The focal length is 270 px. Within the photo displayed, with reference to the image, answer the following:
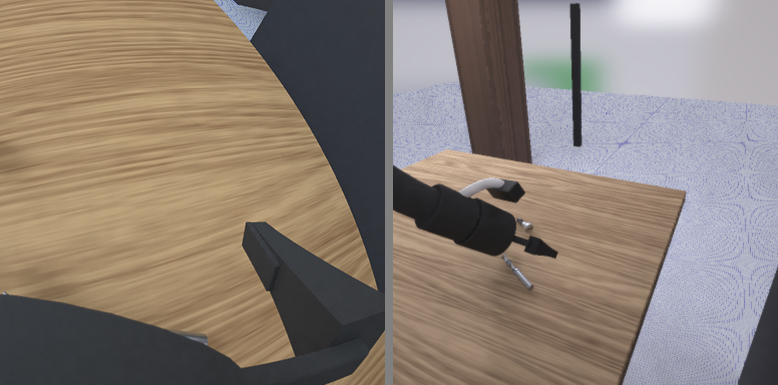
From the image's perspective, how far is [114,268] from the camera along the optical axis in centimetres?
12.6

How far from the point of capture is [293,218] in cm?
18.0

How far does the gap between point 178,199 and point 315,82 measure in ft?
1.42

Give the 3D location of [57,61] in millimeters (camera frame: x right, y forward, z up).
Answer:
(-95, 163, 97)

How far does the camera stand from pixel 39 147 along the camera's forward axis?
0.13 meters

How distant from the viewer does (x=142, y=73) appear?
0.18 metres

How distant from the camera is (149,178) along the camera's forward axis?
0.15m

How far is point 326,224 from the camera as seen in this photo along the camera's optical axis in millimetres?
191

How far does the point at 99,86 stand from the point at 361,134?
0.42 m

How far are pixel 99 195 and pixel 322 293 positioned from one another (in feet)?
0.38

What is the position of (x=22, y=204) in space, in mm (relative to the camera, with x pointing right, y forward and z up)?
(-87, 120, -6)

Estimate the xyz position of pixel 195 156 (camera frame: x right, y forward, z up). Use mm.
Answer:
(2, 170, 22)

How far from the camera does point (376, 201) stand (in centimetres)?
39.3

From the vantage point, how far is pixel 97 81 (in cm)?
16.8

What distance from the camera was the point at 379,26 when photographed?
298mm
